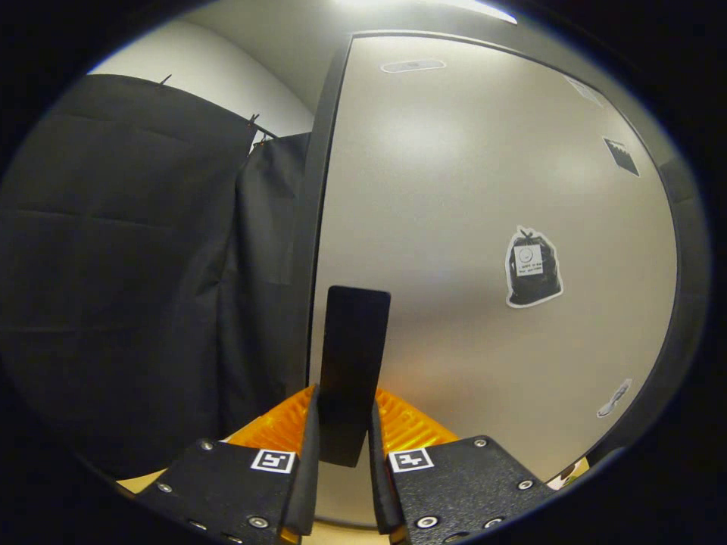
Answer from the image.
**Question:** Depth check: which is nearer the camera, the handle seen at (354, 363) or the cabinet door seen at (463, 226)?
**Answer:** The handle

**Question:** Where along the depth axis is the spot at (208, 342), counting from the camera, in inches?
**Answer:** 30.5 inches

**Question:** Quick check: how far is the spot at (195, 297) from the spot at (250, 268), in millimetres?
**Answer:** 264 millimetres

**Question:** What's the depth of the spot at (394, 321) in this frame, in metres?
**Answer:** 0.143 metres

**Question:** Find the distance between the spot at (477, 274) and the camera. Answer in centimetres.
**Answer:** 13.3 centimetres

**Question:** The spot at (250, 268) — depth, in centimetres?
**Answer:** 86.7 centimetres

